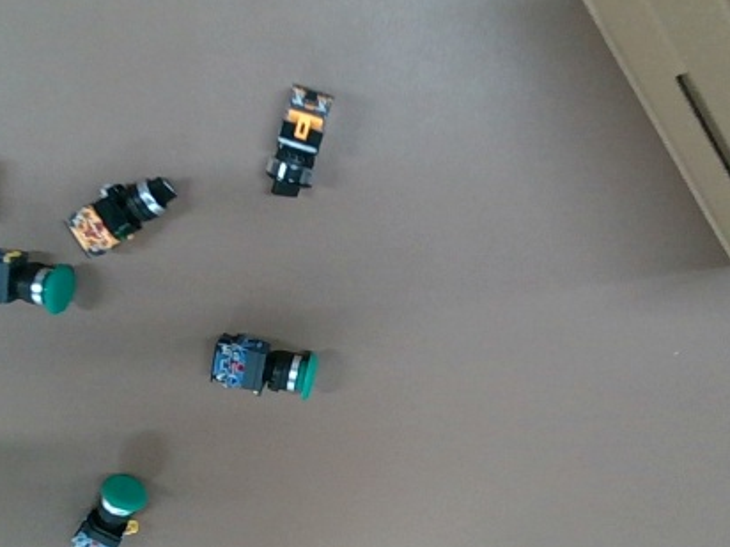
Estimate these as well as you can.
**Question:** What depth would a depth sensor at the camera report for the surface at (183,397)? Give it in m.
**Answer:** About 0.551 m from the camera.

**Question:** Which one is closer up, the surface at (690,91) or the surface at (670,338)?
**Answer:** The surface at (690,91), by the look of it.

**Question:** Kindly provide the distance between the surface at (613,269) and the surface at (512,406). Give it in m.
**Answer:** Close to 0.134 m.

**Question:** Estimate the true distance between the surface at (183,397) and the surface at (690,91). Give it in m.
**Answer:** Straight line: 0.424 m.

**Question:** Camera-to-surface at (23,360) range? Give it in m.
**Answer:** It's 0.541 m away.

**Question:** i need the depth for the surface at (512,406)
Give it in m.
**Answer:** Roughly 0.558 m from the viewpoint.

**Question:** How far away does the surface at (613,269) sit from the point where this was shot? Give it in m.
**Answer:** That's 0.532 m.

**Question:** From where this photo was taken, how far away is the surface at (582,484)? Give it in m.
**Answer:** I'd estimate 0.575 m.

